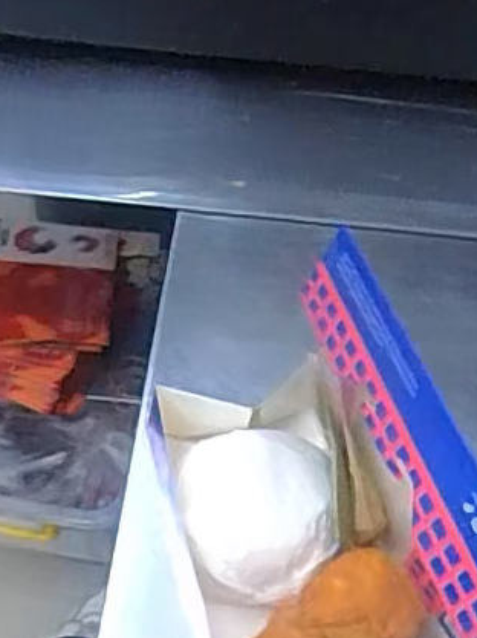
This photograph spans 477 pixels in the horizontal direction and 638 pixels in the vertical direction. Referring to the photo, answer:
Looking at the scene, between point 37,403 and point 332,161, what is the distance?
40.2 centimetres

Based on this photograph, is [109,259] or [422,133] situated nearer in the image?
[422,133]

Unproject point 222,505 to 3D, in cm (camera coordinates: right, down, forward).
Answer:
(-0.8, 9.1, 44.1)

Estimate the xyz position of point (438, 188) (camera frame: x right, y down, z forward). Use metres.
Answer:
(0.166, -0.109, 0.714)

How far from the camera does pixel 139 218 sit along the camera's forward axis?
2.033 ft

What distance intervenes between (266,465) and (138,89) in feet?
1.231

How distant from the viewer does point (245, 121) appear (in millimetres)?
707

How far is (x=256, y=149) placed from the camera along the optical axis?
71.7 centimetres

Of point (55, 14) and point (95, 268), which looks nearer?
point (55, 14)

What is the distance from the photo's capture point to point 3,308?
34.76 inches

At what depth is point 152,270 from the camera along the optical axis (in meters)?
0.996

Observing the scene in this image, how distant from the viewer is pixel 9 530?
1025mm

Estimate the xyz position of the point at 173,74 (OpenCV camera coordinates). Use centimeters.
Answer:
(-5.2, -19.8, 69.2)

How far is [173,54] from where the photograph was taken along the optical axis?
0.679 metres

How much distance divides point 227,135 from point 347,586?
16.32 inches

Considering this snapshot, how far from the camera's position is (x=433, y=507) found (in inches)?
13.85

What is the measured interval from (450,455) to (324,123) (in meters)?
0.404

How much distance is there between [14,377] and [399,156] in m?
0.446

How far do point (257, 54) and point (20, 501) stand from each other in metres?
0.595

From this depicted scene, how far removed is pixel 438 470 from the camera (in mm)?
352

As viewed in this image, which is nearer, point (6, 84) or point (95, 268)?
point (6, 84)
